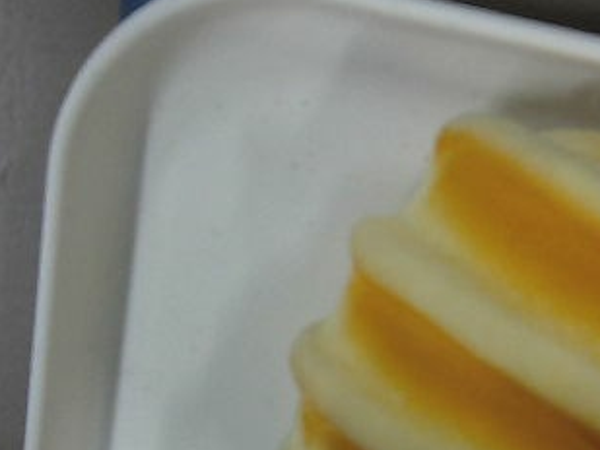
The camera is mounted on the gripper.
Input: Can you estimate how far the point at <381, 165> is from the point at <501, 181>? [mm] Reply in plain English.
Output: The distance separating the point at <501, 181> and the point at <381, 165> is roughly 33 millimetres.
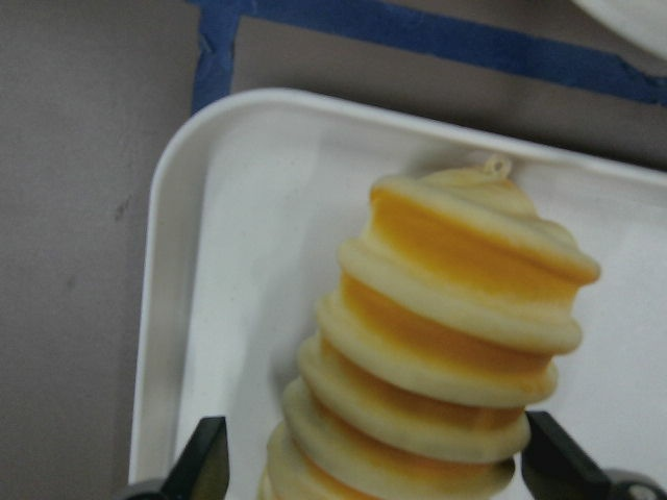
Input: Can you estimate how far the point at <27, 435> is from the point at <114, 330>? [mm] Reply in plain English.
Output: The distance separating the point at <114, 330> and the point at <27, 435> is roughly 59 millimetres.
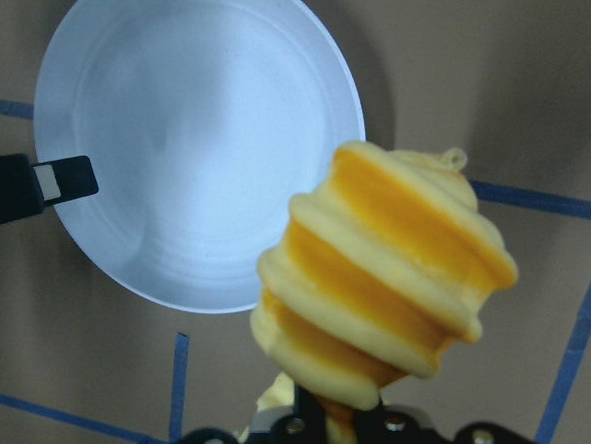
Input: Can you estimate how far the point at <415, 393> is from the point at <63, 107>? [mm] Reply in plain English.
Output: The distance separating the point at <63, 107> and the point at <415, 393> is roughly 282 millimetres.
